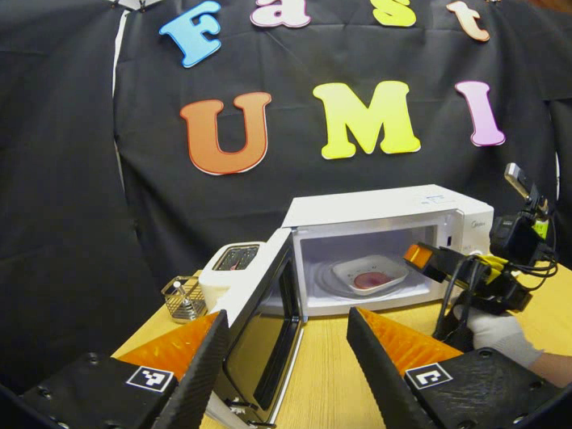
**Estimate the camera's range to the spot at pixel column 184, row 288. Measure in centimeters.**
52.5 cm.

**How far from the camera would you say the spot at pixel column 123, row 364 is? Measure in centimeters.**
6.9 cm.

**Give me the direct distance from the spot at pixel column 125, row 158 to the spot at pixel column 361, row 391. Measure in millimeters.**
965 mm.

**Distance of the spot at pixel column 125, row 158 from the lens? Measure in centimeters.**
75.5 cm.

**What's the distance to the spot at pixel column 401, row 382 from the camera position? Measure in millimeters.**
67 mm.

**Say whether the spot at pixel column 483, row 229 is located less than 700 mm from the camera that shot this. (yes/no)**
Yes.

